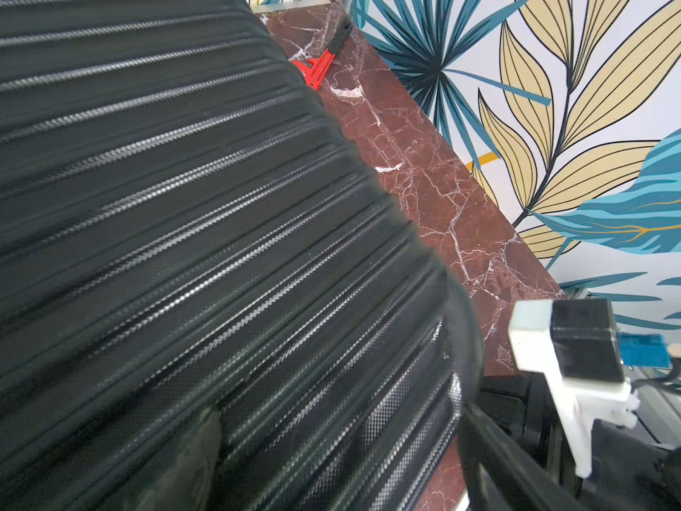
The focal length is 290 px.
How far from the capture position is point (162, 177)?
10.4cm

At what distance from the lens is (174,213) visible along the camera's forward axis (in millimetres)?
101

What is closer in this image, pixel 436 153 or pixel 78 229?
pixel 78 229

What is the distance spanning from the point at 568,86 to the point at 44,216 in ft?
1.878

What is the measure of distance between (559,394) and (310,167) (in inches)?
7.60

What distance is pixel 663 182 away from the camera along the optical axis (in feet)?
1.269

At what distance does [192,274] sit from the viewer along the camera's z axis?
0.095m

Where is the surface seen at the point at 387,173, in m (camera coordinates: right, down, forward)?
(0.077, -0.124, 0.465)

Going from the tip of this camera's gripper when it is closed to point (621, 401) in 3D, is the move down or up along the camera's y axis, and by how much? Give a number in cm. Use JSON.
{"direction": "down", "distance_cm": 2.9}

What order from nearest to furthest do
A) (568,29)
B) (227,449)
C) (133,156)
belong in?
(227,449) < (133,156) < (568,29)

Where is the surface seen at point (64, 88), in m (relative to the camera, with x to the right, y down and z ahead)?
(-0.098, -0.056, 0.101)

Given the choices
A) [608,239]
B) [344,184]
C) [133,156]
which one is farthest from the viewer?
[608,239]

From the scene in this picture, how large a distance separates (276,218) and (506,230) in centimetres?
51.4

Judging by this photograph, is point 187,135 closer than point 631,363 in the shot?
Yes

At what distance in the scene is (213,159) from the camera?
11.5 cm

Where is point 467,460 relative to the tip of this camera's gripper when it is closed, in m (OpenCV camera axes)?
(0.040, 0.010, -0.006)

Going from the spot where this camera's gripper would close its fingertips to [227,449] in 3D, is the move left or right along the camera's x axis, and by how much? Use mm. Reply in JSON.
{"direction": "left", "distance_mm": 32}

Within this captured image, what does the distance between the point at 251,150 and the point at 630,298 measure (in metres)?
0.647

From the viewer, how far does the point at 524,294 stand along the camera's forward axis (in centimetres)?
47.5

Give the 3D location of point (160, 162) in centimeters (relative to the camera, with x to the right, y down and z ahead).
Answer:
(-6.7, -3.2, 10.6)

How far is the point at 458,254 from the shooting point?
45.6 cm

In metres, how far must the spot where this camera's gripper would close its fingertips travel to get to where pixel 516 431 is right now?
0.177

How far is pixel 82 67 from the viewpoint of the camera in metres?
0.106

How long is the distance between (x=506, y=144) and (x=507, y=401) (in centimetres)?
45.1

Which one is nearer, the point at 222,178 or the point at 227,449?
the point at 227,449

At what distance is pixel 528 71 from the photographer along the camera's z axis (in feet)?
1.438

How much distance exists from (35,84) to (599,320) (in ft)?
0.861
